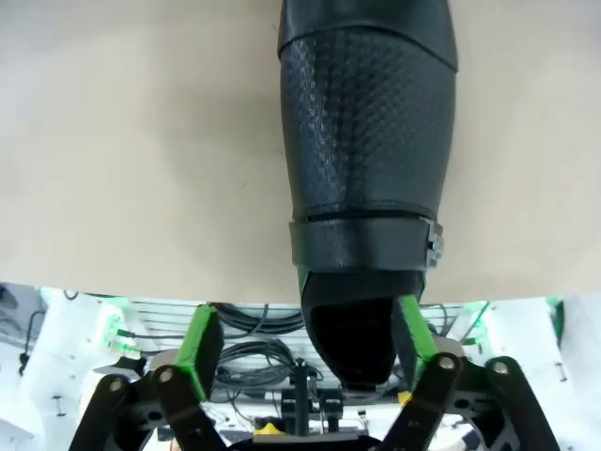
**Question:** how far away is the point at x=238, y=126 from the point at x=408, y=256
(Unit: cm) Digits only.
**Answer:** 12.1

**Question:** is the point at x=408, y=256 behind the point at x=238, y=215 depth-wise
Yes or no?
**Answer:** no

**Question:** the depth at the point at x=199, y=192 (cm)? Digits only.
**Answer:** 22.3

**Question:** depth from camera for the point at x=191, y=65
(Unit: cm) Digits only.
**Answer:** 16.3

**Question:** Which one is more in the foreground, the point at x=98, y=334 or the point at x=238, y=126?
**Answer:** point at x=238, y=126

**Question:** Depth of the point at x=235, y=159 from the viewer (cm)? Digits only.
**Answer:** 20.5

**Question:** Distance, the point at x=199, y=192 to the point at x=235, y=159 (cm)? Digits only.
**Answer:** 3.7

